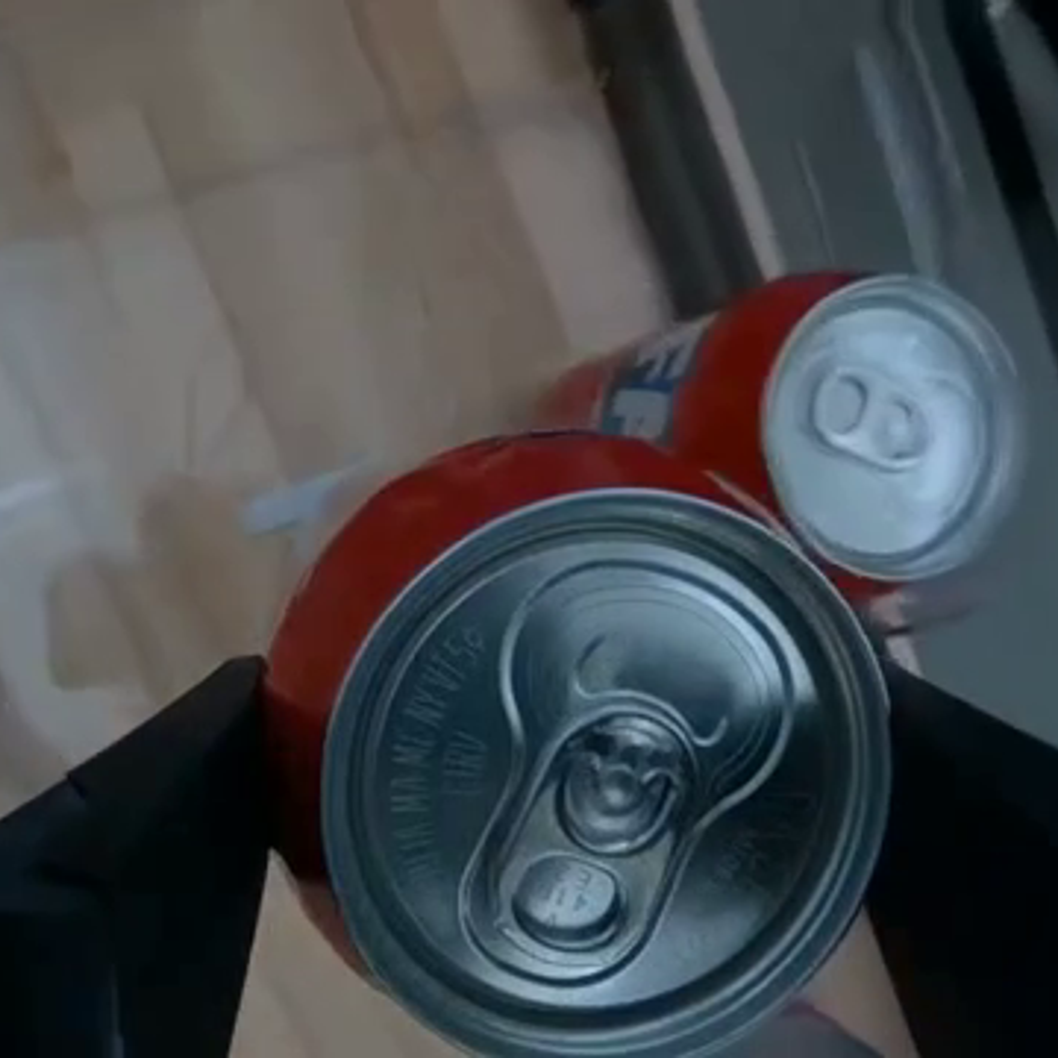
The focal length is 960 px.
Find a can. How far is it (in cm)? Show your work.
Pixel: (577, 703)
Endpoints: (277, 745), (886, 745)
Size in the image = 886 - 277 = 609 px
True size ≈ 5.6 cm
Distance = focal length × true size / size in the image = 960 × 5.6 / 609 = 8.8 cm
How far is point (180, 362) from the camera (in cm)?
26.4
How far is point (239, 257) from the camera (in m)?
0.267
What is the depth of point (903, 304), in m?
0.172
